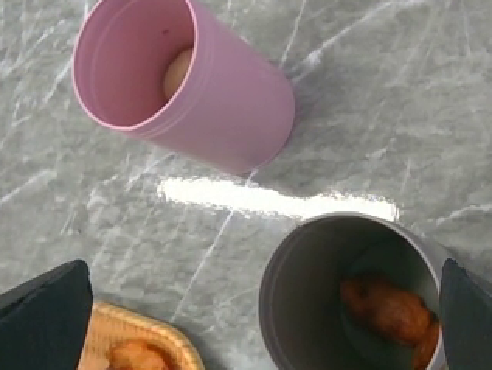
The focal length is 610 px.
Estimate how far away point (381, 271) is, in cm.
46.4
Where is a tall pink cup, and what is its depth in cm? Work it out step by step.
Position in the image: (228, 117)
Endpoints: (87, 19), (277, 152)
Apparent size = sqrt((277 - 87)^2 + (152 - 19)^2) = 232 px
True size: about 18.0 cm
Distance = focal length * true size / apparent size = 610 * 18.0 / 232 = 47.3 cm
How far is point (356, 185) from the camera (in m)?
0.49
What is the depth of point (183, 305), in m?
0.54
